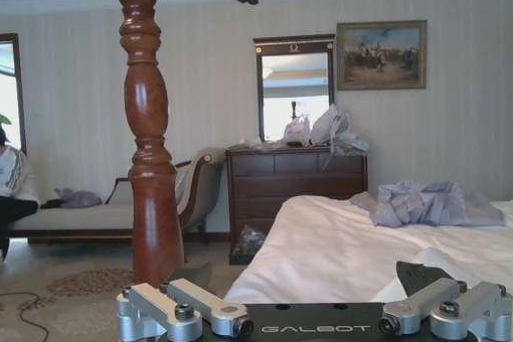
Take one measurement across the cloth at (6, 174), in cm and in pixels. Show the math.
Real span: about 40.4 cm
Opposite edges: (6, 147), (6, 196)
Apparent span = 196 - 147 = 49 px
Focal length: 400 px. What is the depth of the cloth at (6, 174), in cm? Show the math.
Distance = focal length * real span / apparent span = 400 * 40.4 / 49 = 329.8 cm
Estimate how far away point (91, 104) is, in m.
3.900
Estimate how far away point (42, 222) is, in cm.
323.8
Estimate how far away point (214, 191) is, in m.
3.639
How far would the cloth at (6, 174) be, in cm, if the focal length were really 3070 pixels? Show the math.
Distance = focal length * real span / apparent span = 3070 * 40.4 / 49 = 2531.2 cm
